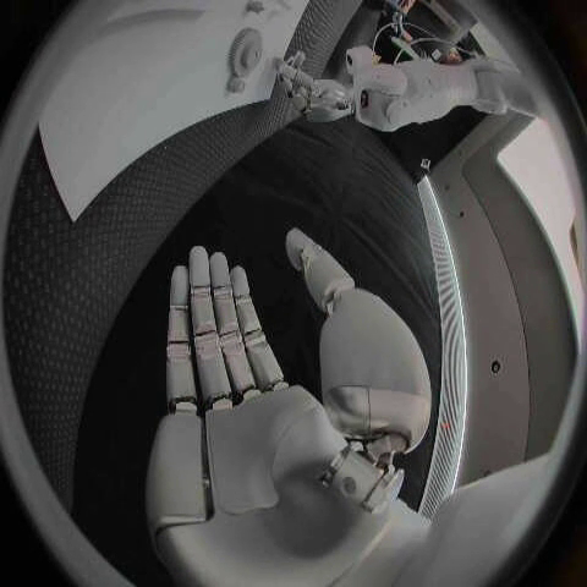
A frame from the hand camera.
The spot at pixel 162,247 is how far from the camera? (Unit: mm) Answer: Depth: 222 mm.
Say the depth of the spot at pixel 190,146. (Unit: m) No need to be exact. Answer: Depth: 0.17 m.
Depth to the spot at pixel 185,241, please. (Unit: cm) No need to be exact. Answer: It's roughly 24 cm from the lens.
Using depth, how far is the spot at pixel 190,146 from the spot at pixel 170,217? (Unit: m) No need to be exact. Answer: 0.09 m or so.
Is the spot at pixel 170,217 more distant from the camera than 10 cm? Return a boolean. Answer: True
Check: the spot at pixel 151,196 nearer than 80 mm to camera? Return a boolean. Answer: False
